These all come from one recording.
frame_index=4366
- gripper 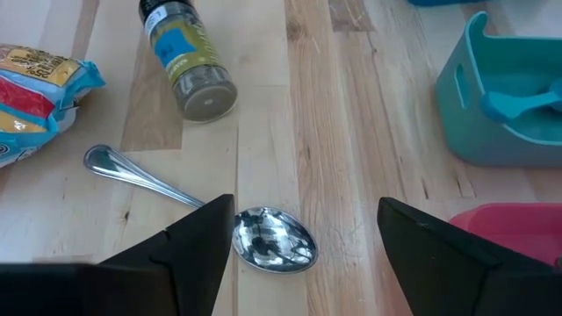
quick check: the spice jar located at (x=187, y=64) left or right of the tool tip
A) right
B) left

B)

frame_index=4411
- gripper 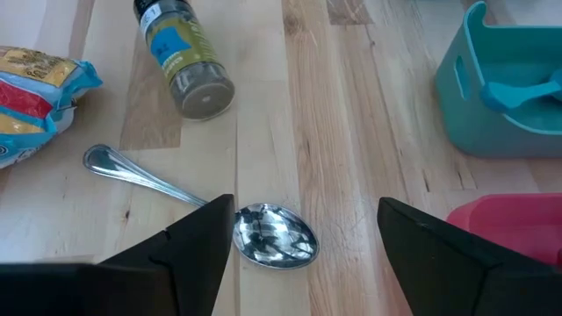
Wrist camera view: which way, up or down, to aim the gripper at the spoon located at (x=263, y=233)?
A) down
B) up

A)

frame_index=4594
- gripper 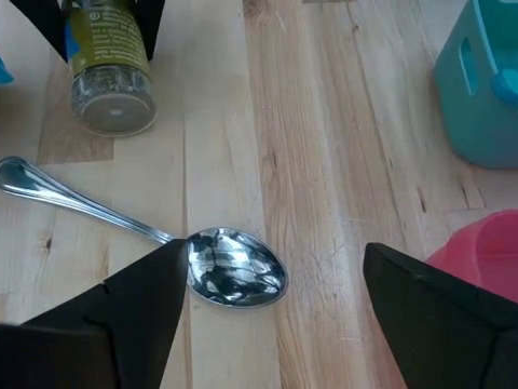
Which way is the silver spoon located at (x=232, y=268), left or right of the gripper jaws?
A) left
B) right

A)

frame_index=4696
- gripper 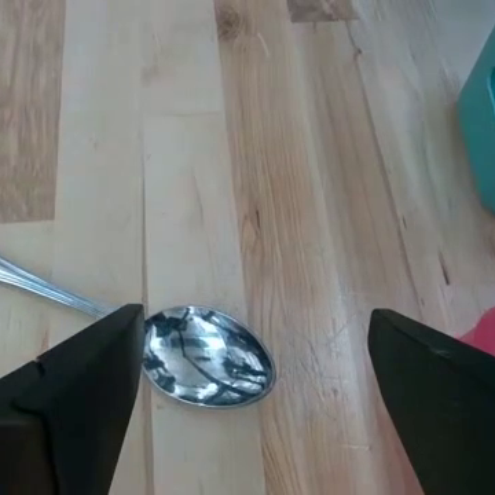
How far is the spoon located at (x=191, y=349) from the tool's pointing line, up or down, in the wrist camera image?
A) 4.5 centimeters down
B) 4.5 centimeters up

A)

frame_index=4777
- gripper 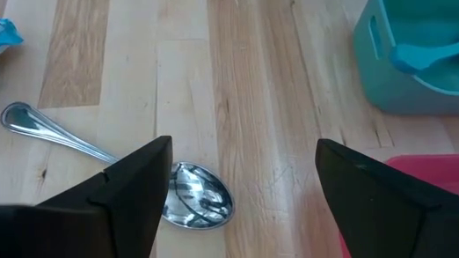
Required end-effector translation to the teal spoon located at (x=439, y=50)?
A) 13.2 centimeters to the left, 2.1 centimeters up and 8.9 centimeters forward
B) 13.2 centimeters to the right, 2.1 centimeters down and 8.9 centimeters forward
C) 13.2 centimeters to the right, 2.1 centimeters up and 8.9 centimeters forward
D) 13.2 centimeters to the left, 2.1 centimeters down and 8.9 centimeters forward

C)

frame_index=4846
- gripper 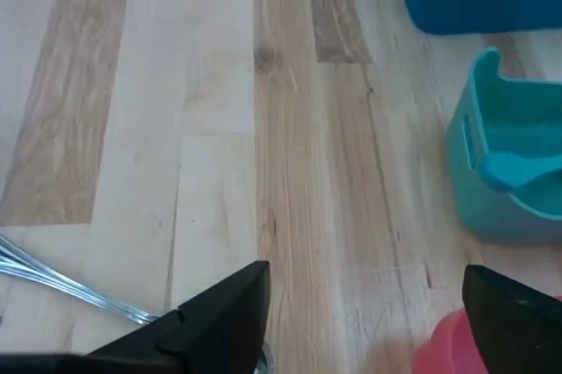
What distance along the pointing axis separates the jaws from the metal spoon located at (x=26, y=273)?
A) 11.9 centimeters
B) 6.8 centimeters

B)

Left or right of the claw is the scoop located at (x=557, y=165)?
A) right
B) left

A)

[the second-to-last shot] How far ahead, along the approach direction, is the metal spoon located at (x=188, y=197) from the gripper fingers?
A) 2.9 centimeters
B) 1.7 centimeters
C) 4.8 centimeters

C)

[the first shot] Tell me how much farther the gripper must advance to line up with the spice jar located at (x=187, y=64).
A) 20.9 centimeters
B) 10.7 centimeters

B)

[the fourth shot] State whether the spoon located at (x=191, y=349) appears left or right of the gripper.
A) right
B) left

B)

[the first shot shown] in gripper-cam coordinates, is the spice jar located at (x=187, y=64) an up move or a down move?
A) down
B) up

B)

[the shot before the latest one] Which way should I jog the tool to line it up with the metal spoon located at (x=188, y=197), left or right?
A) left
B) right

A)

